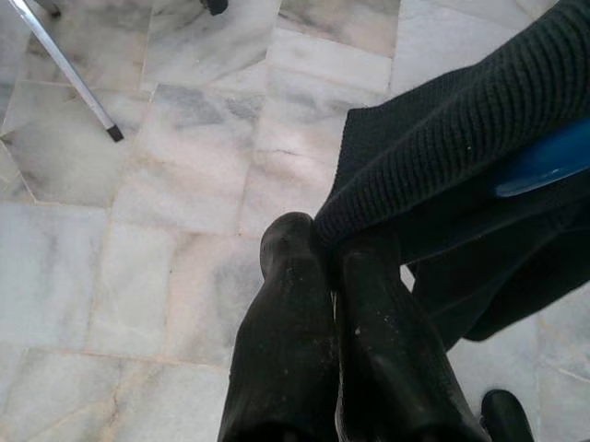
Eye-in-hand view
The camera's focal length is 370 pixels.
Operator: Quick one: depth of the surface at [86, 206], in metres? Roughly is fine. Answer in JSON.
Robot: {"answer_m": 0.74}
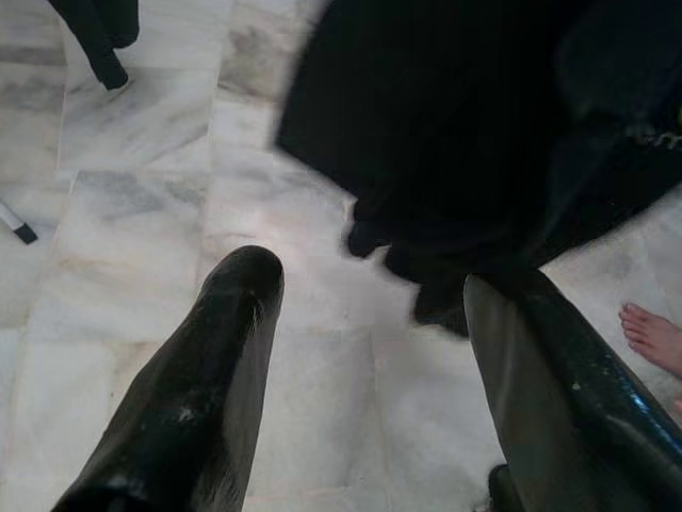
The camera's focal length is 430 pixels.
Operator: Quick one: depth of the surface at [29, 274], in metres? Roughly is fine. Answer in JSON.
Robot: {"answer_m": 0.73}
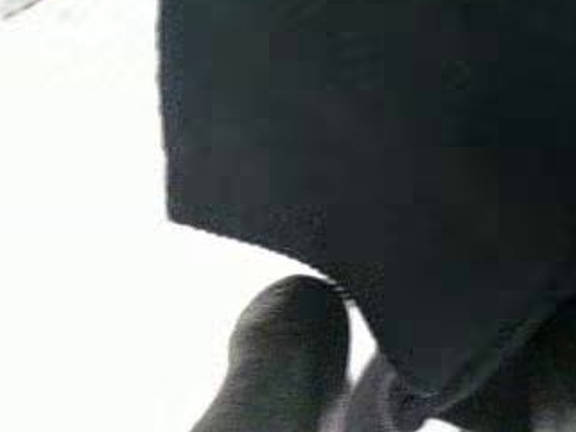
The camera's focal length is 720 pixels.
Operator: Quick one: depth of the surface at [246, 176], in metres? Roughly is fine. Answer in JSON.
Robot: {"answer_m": 0.08}
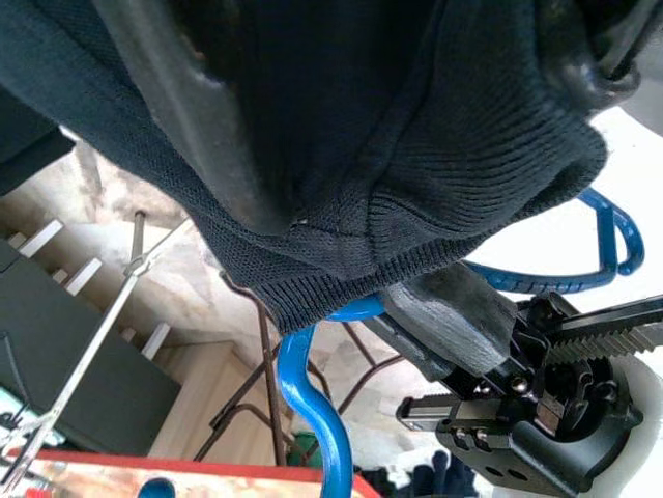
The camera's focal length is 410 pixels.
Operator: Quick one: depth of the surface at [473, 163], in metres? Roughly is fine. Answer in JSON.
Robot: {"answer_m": 0.07}
